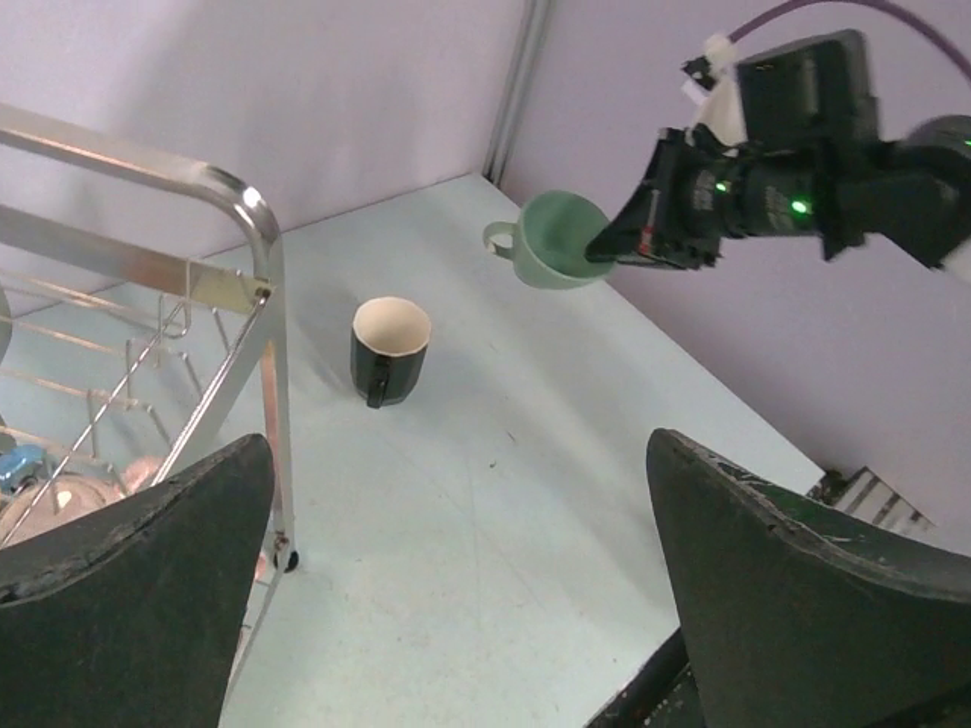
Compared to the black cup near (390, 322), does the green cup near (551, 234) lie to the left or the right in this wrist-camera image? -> Right.
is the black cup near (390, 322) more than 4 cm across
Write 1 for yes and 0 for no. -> 1
